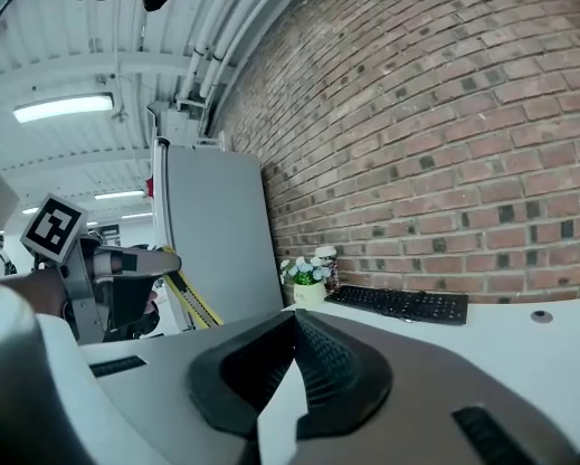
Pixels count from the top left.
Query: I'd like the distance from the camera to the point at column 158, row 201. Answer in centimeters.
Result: 59.9
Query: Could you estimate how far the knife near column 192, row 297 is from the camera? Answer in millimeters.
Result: 200
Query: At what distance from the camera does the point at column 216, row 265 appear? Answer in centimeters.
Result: 73.5
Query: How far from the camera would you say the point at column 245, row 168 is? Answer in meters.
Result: 0.868
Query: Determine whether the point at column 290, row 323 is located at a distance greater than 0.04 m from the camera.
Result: yes
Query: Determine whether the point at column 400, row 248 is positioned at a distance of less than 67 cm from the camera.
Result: yes
